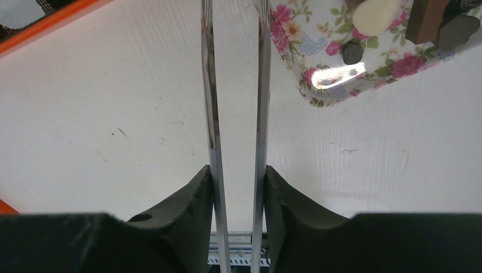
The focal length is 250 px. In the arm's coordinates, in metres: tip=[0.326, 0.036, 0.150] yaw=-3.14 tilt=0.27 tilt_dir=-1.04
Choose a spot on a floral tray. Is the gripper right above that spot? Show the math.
Floral tray: at (312, 25)
Spot straight below the gripper: (257, 80)
Offset right in the image: about 0.046 m
Offset up in the image: about 0.055 m
Image right, in the arm's axes = (cos(yaw), sin(yaw)) = (cos(-3.14), sin(-3.14)) = (-1.000, -0.002)
Image up, in the arm's axes = (-sin(yaw), cos(yaw)) = (0.002, -1.000)
Move = offset right * image right + offset up * image up = 0.046 * (-1.000, -0.002) + 0.055 * (0.002, -1.000) = (-0.046, -0.055) m
Goal = tip + move = (0.326, 0.036) + (-0.046, -0.055) = (0.280, -0.019) m
Length of the move = sqrt((-0.046)^2 + (-0.055)^2) = 0.072 m
Lined up (within 0.02 m)? 0.072 >= 0.02, so no
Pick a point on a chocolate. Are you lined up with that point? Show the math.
Chocolate: at (426, 19)
Spot straight below the gripper: (257, 80)
Offset right in the image: about 0.126 m
Offset up in the image: about 0.066 m
Image right, in the arm's axes = (cos(yaw), sin(yaw)) = (cos(-3.14), sin(-3.14)) = (-1.000, -0.002)
Image up, in the arm's axes = (-sin(yaw), cos(yaw)) = (0.002, -1.000)
Move = offset right * image right + offset up * image up = 0.126 * (-1.000, -0.002) + 0.066 * (0.002, -1.000) = (-0.126, -0.066) m
Goal = tip + move = (0.326, 0.036) + (-0.126, -0.066) = (0.200, -0.030) m
Length of the move = sqrt((-0.126)^2 + (-0.066)^2) = 0.142 m
Lined up (within 0.02 m)? 0.142 >= 0.02, so no
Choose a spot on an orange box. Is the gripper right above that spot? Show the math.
Orange box: at (39, 30)
Spot straight below the gripper: (257, 80)
Offset right in the image: about -0.177 m
Offset up in the image: about 0.055 m
Image right, in the arm's axes = (cos(yaw), sin(yaw)) = (cos(-3.14), sin(-3.14)) = (-1.000, -0.002)
Image up, in the arm's axes = (-sin(yaw), cos(yaw)) = (0.002, -1.000)
Move = offset right * image right + offset up * image up = -0.177 * (-1.000, -0.002) + 0.055 * (0.002, -1.000) = (0.177, -0.055) m
Goal = tip + move = (0.326, 0.036) + (0.177, -0.055) = (0.503, -0.019) m
Length of the move = sqrt(0.177^2 + (-0.055)^2) = 0.185 m
Lined up (within 0.02 m)? 0.185 >= 0.02, so no
